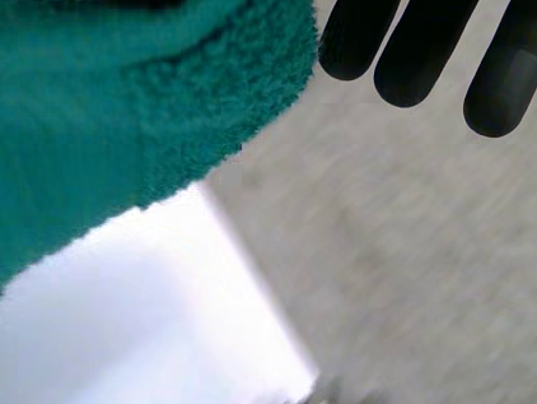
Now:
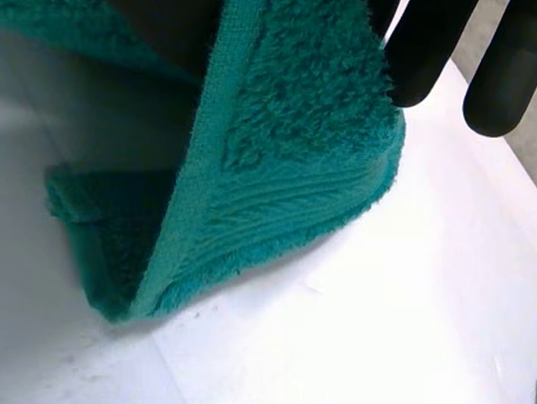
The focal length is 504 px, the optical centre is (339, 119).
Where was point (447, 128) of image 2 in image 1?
[150, 260]
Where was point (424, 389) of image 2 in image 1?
out of view
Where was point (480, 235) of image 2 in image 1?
[145, 360]
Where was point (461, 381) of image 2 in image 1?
out of view
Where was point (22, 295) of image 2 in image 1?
out of view
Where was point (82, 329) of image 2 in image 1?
out of view
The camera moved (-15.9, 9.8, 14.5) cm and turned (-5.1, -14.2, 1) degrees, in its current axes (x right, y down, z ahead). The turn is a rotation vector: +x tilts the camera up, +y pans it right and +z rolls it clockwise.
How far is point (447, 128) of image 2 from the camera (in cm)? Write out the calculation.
Match in image 1: (150, 260)
Lens distortion: small
Corrected for the turn = (150, 260) rotated by (5.1, 14.2, -1) degrees = (287, 208)
Shift in x = 287 - 447 = -160 px
Pixels from centre = 287 - 339 = -52 px
Depth = (focal length * move right - pixels from centre * move ahead) / shift = (504 * (-15.9) - (-52) * 14.5) / (-160) = (-8013.6 - (-754)) / (-160) = -7259.6 / (-160) = 45.4 cm
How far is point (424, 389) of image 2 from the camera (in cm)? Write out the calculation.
Match in image 1: out of view, so can't triangulate
Depth by eye: about 21.7 cm
